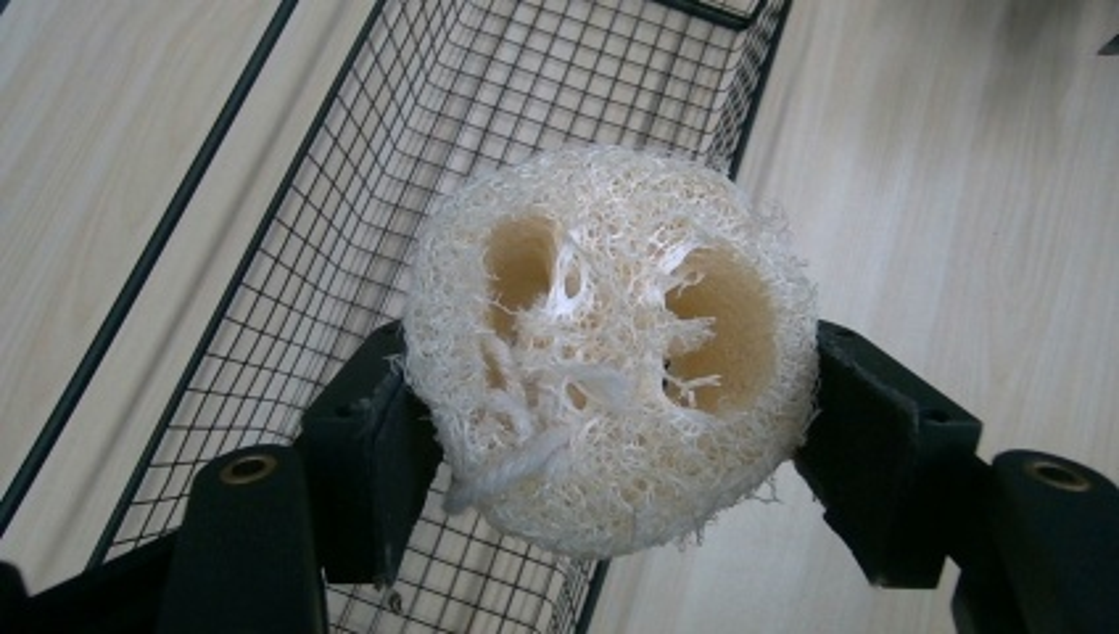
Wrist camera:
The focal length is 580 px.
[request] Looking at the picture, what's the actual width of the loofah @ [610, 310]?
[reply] The physical width of the loofah @ [610, 310] comes out to 2.3in.
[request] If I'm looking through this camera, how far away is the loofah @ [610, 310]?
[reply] The loofah @ [610, 310] sits 3.2in from the camera.
